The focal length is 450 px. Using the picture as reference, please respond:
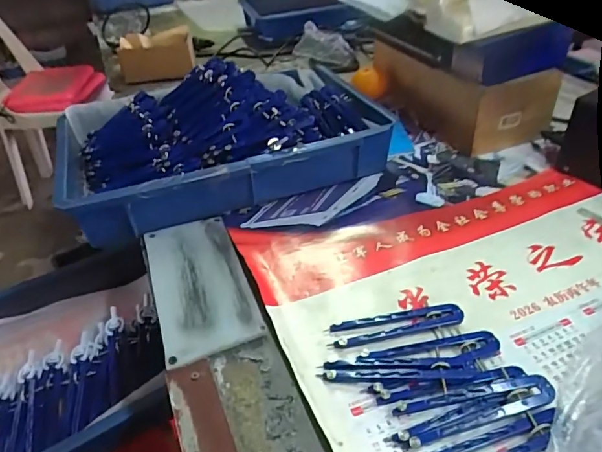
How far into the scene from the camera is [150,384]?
51.2cm

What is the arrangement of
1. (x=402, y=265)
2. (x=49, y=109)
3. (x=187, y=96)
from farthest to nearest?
(x=49, y=109) → (x=187, y=96) → (x=402, y=265)

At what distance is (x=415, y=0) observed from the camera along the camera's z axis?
0.658 meters

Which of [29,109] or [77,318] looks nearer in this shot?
[77,318]

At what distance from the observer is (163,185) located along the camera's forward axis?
0.508 m

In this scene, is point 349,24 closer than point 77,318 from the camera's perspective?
No

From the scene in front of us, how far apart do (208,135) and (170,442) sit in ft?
1.215

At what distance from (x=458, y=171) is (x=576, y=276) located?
22.2cm

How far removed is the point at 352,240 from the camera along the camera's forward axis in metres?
0.517

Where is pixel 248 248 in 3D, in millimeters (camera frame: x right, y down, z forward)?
(-60, 26, 513)

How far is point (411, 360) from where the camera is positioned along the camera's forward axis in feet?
1.247

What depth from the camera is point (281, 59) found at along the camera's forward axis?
1.030 m

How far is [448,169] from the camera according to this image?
0.628m

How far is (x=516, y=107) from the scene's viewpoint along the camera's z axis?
622mm

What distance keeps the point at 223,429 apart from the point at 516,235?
378 millimetres

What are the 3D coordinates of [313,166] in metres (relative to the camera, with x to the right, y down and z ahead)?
(0.016, -0.075, 0.572)

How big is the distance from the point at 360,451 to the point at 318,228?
0.893 ft

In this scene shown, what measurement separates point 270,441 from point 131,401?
234mm

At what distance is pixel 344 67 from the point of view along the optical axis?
94.9 cm

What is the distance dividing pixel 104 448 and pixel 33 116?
145.0 centimetres

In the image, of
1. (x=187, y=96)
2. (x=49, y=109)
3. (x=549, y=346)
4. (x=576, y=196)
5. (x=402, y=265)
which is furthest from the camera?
(x=49, y=109)

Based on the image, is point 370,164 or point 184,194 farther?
point 370,164

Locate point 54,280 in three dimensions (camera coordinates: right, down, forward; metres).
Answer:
(-0.374, 0.083, 0.681)
